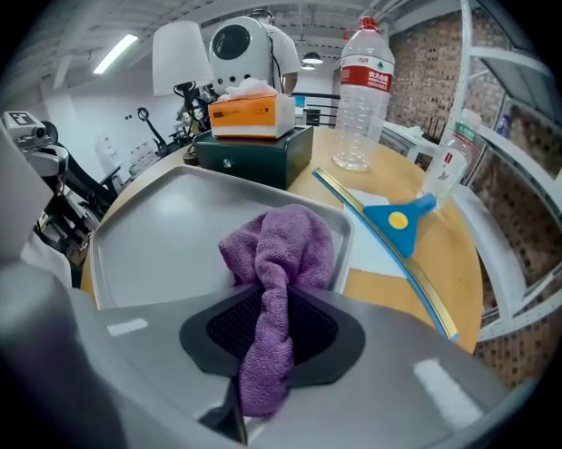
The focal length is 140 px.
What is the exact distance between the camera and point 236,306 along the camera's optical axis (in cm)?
6.9

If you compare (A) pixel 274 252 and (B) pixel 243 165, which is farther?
(B) pixel 243 165

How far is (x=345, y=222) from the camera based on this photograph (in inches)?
5.97

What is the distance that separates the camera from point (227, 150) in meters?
0.225

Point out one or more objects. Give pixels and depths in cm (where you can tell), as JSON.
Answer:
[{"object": "water bottle", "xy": [360, 91]}, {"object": "tray", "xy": [161, 235], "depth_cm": 16.0}, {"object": "blue squeegee", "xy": [401, 220], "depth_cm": 15.2}, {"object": "dark green box", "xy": [257, 153], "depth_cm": 20.4}, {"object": "cloth", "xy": [277, 249], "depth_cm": 10.5}]

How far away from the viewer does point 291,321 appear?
8.9 cm

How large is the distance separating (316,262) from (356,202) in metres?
0.143

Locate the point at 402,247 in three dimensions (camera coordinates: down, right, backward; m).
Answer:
(0.030, 0.151, -0.138)

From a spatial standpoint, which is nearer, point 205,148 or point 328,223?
point 328,223

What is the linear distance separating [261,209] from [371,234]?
15.7 cm

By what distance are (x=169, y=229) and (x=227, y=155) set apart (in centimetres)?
16.8

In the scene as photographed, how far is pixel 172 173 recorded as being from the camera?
10.15 inches

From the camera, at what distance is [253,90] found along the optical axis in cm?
16.8

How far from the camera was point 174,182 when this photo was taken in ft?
0.811

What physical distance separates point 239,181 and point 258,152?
5.7cm

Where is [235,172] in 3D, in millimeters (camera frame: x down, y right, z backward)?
(-103, -91, -253)

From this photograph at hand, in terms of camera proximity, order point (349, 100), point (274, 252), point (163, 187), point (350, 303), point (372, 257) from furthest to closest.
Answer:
point (163, 187), point (349, 100), point (372, 257), point (274, 252), point (350, 303)

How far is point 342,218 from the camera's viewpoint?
15.3 cm
